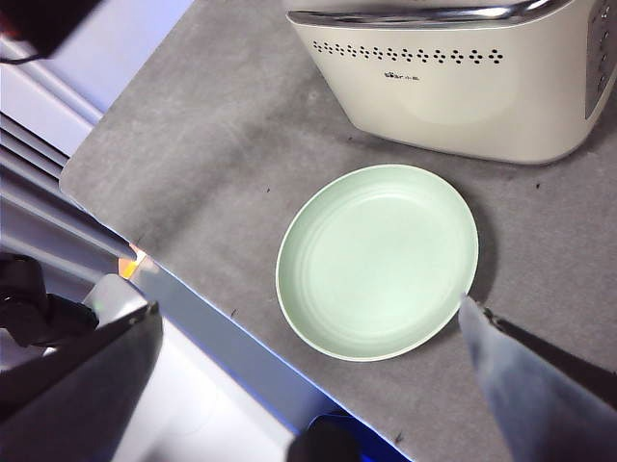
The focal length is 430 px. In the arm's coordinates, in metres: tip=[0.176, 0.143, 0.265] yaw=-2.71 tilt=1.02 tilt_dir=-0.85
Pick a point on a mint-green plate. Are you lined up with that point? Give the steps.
Mint-green plate: at (379, 261)
Spot straight below the gripper: (453, 436)
Offset right in the picture ≈ -0.041 m
Offset up in the picture ≈ 0.152 m
Picture right, in the arm's axes = (cos(yaw), sin(yaw)) = (cos(-2.71), sin(-2.71)) = (-0.908, -0.418)
Picture up, in the arm's axes = (-sin(yaw), cos(yaw)) = (0.418, -0.908)
Move = offset right × picture right + offset up × picture up = -0.041 × (-0.908, -0.418) + 0.152 × (0.418, -0.908) = (0.101, -0.121) m
Goal = tip + move = (0.176, 0.143) + (0.101, -0.121) = (0.277, 0.022) m
Distance to move = √(0.101² + (-0.121)²) = 0.158 m
Lined up (within 0.02 m)? 0.158 ≥ 0.02, so no
